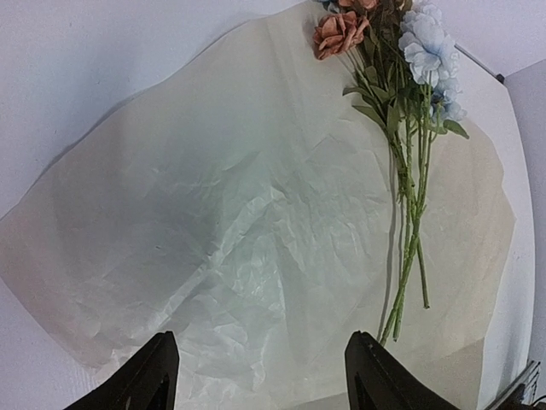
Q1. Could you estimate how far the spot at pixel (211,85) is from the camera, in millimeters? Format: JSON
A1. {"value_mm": 236}

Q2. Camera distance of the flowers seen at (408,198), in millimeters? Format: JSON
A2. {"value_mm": 290}

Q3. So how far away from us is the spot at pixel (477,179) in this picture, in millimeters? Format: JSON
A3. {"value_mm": 376}

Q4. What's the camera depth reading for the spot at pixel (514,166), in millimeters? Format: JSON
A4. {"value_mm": 461}

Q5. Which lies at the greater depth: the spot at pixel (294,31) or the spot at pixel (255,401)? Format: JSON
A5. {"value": "spot at pixel (294,31)"}

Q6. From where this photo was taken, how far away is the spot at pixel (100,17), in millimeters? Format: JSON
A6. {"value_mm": 206}

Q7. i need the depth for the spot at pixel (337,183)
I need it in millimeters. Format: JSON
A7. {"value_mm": 267}

